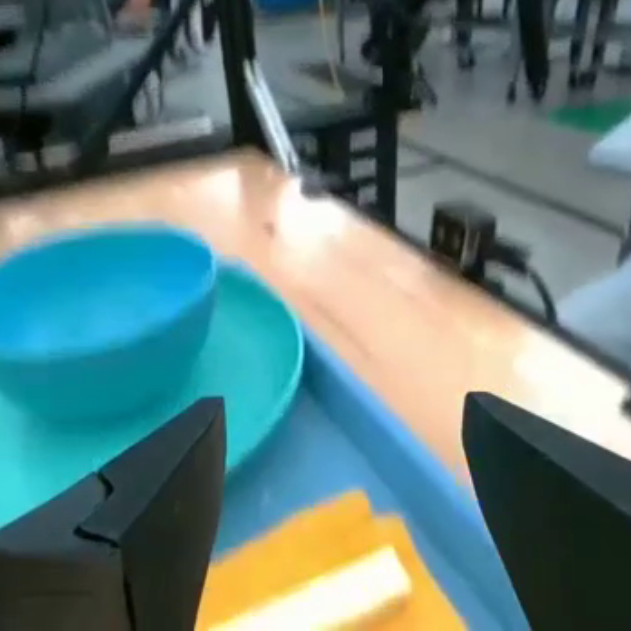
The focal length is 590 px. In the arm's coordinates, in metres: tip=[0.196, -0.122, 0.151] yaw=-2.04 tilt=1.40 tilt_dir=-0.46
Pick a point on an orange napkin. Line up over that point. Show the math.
Orange napkin: pixel (336, 532)
Spot straight below the gripper: below the image
Offset right in the image ≈ 0.004 m
Offset up in the image ≈ 0.084 m
Image right, in the arm's axes = (cos(yaw), sin(yaw)) = (cos(-2.04), sin(-2.04)) = (-0.452, -0.892)
Image up, in the arm's axes = (-sin(yaw), cos(yaw)) = (0.892, -0.452)
Move = offset right × image right + offset up × image up = 0.004 × (-0.452, -0.892) + 0.084 × (0.892, -0.452) = (0.073, -0.042) m
Target = tip + move = (0.196, -0.122) + (0.073, -0.042) = (0.269, -0.164) m
Distance to move = √(0.073² + (-0.042)²) = 0.084 m
Lined up to begin with (within 0.02 m)? 0.084 ≥ 0.02, so no
